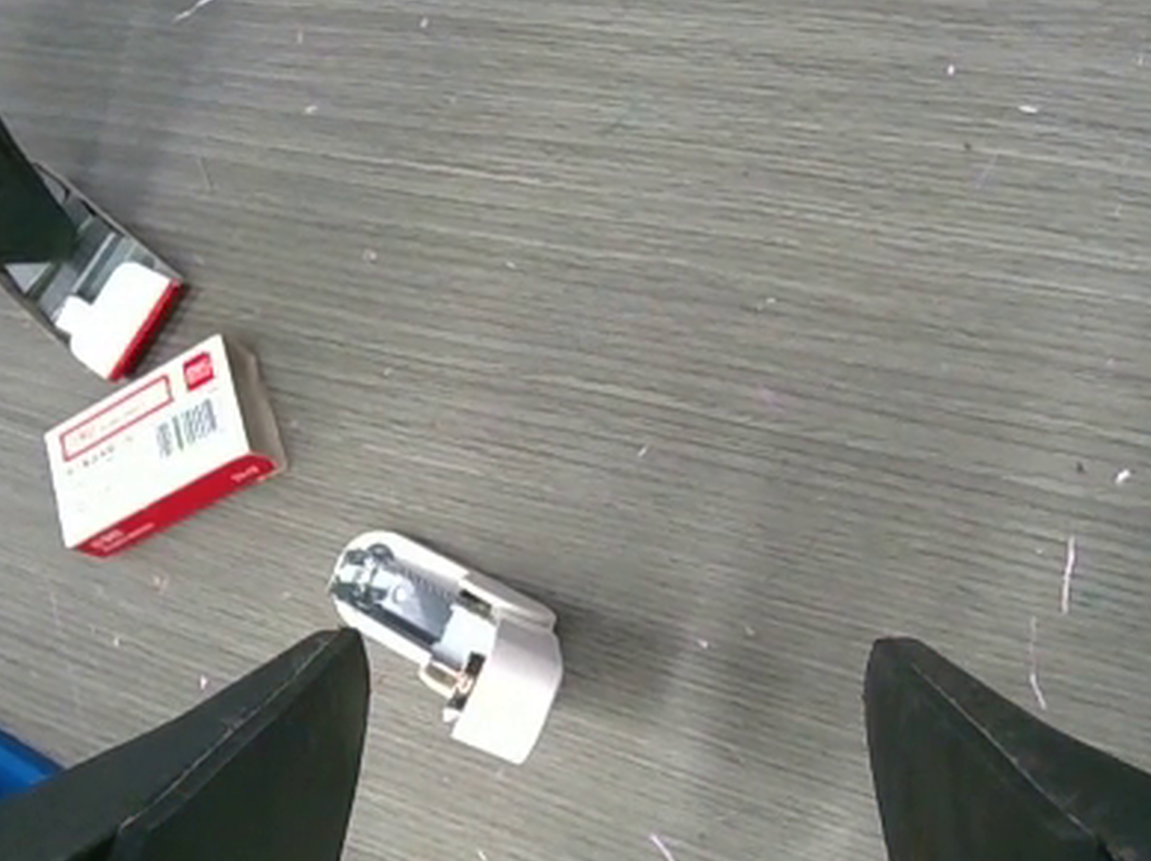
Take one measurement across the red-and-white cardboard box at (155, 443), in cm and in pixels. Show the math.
True span ≈ 4.1 cm
Opposite edges: (127, 386), (190, 513)
Span in pixels = sqrt((190 - 127)^2 + (513 - 386)^2) = 142 px
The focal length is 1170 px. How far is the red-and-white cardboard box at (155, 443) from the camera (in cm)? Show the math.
Depth = focal length * true span / span in pixels = 1170 * 4.1 / 142 = 33.8 cm
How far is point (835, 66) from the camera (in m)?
0.293
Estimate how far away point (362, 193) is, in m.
0.336
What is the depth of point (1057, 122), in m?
0.272
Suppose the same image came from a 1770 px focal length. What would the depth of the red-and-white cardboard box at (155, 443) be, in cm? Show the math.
Depth = focal length * true span / span in pixels = 1770 * 4.1 / 142 = 51.1 cm
